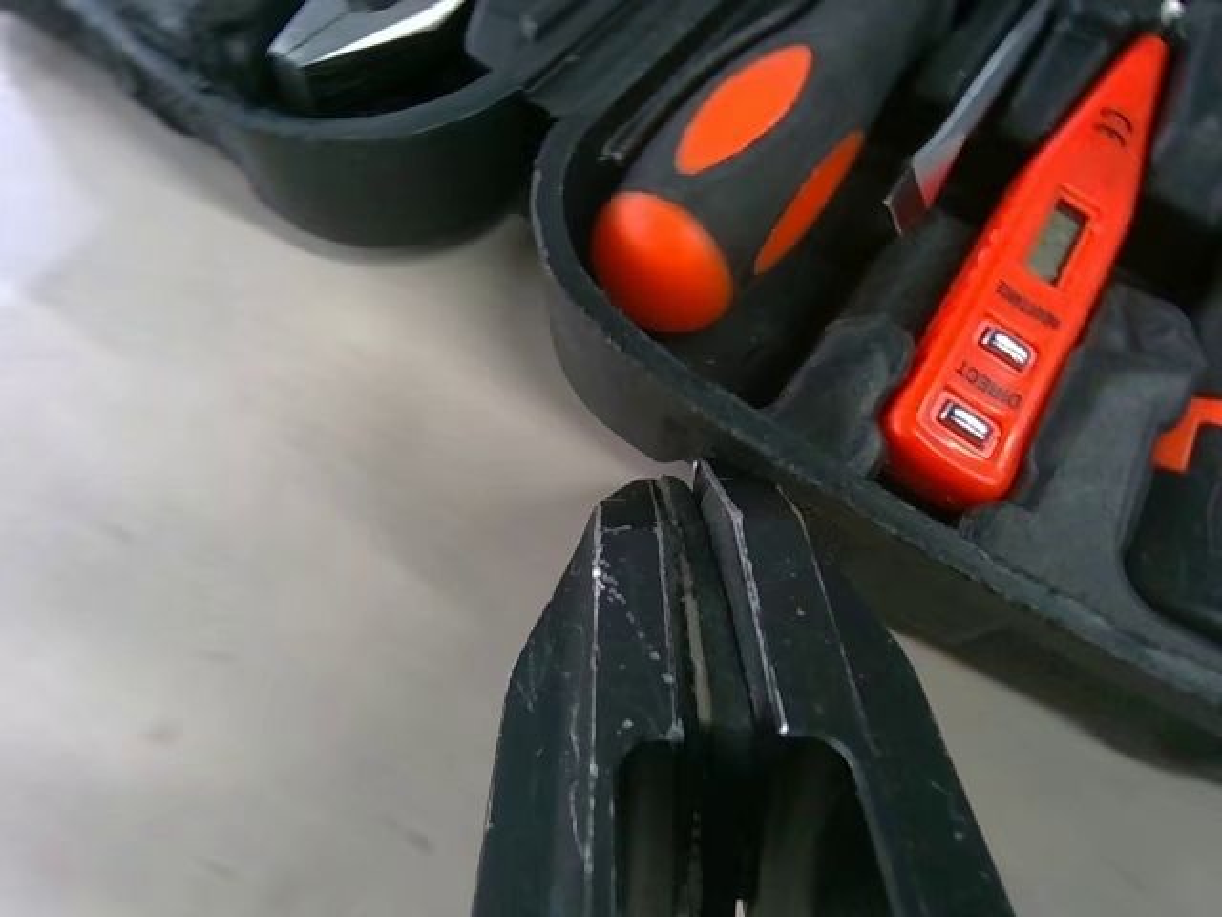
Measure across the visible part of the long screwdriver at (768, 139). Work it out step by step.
Physical span ≈ 2.5 cm
Endpoints: (703, 87), (833, 191)
Span in pixels = √((833 - 703)² + (191 - 87)²) = 166 px
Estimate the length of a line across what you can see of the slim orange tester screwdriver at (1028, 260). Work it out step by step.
Physical span ≈ 2.0 cm
Endpoints: (980, 238), (1100, 293)
Span in pixels = √((1100 - 980)² + (293 - 238)²) = 132 px
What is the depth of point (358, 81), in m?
0.109
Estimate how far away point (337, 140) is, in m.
0.098
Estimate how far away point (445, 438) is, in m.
0.109
